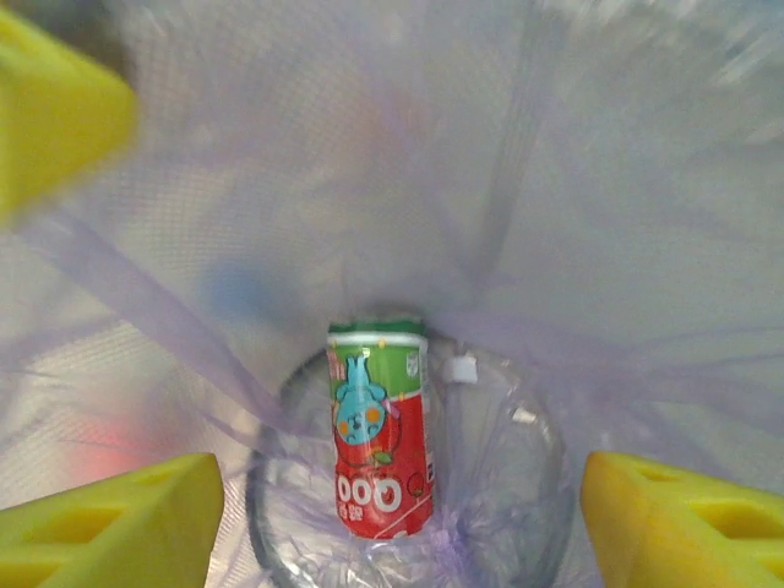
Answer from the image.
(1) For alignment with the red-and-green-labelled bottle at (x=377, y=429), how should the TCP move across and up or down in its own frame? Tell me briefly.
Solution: Shift 1.1 cm left and 11.5 cm down.
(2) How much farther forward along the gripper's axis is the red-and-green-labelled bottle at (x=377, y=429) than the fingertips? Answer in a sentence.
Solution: The fingertips would come level with the red-and-green-labelled bottle at (x=377, y=429) after a forward move of 14.4 cm.
